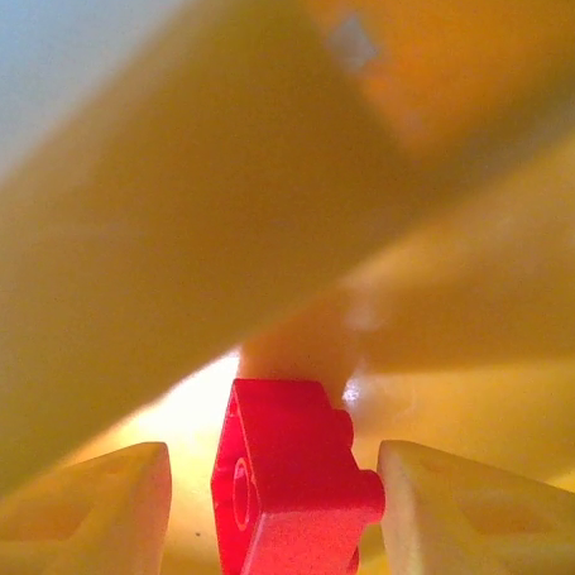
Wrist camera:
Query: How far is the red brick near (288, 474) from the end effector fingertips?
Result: 0.8 cm
